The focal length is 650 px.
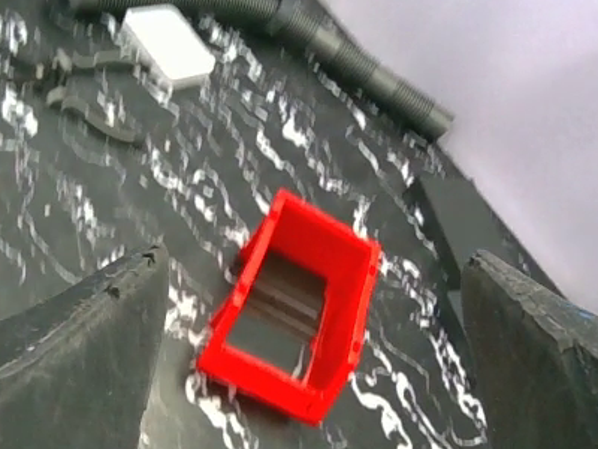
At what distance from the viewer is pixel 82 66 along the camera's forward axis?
70.1 centimetres

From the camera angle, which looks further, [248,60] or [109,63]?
[248,60]

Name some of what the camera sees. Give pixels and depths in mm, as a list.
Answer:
- bin (346,283): 663 mm

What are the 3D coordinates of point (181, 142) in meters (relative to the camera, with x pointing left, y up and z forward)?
(0.128, 0.090, 0.715)

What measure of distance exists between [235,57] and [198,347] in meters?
0.41

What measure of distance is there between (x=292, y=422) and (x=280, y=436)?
1.8 cm

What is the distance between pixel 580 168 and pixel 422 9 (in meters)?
0.32

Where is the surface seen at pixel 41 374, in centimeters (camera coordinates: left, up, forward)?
(3.4, -2.0, 8.7)

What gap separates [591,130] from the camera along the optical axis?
0.81m

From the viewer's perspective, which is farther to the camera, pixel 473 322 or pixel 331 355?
pixel 331 355

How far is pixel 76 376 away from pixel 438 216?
0.75 meters

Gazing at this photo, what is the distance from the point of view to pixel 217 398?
1.887 feet

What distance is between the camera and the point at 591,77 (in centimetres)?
79.1

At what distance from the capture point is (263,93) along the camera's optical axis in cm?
82.3

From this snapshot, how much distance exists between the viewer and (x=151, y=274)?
0.14 meters

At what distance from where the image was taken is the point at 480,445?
2.233 feet

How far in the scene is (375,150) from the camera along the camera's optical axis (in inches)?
34.19

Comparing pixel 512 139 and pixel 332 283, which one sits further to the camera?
pixel 512 139
